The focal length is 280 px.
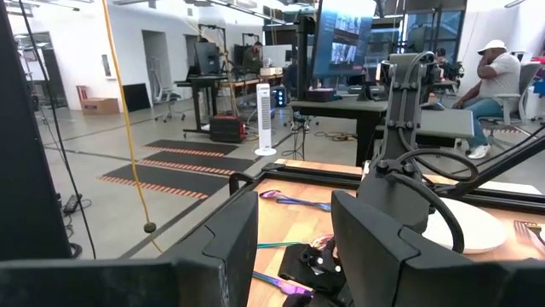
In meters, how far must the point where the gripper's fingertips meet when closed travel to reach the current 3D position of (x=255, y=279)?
0.387

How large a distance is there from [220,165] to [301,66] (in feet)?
7.324

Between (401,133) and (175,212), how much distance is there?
7.395 ft

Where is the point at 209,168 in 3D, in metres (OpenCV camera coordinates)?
(-0.767, 0.143, 3.268)

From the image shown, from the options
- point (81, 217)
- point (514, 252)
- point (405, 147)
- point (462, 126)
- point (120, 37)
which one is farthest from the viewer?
point (120, 37)

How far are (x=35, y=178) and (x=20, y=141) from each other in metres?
0.186

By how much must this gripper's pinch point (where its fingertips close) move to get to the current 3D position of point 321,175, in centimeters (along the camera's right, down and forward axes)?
(12.9, 3.7, 71.6)

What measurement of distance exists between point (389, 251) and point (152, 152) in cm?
427.2

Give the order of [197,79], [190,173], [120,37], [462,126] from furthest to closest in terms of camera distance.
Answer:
[120,37] → [197,79] → [190,173] → [462,126]

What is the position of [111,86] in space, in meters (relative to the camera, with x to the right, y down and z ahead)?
(-3.588, -1.535, 6.033)

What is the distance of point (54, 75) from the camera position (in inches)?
229.97

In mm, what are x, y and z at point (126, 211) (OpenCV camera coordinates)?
(-1290, 476, 2385)

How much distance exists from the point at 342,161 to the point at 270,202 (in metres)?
2.627

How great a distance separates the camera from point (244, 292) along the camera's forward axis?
0.078m

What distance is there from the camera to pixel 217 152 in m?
3.858

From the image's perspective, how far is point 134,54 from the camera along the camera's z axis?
6037 mm

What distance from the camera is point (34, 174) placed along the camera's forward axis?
131.6cm

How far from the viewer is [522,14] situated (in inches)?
172.80

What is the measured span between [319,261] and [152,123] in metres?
6.008

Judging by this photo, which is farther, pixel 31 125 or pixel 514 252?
pixel 31 125

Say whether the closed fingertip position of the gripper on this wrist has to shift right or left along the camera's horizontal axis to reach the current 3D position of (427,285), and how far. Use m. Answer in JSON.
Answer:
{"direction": "right", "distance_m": 0.020}

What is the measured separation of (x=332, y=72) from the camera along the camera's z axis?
144.0 centimetres

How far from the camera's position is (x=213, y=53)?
432.5 cm

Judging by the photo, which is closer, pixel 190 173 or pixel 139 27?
pixel 190 173

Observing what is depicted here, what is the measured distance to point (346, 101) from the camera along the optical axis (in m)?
1.371

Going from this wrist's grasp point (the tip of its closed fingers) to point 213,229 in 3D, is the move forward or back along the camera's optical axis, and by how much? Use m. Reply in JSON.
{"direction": "back", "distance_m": 0.039}

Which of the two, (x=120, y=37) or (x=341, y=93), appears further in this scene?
(x=120, y=37)
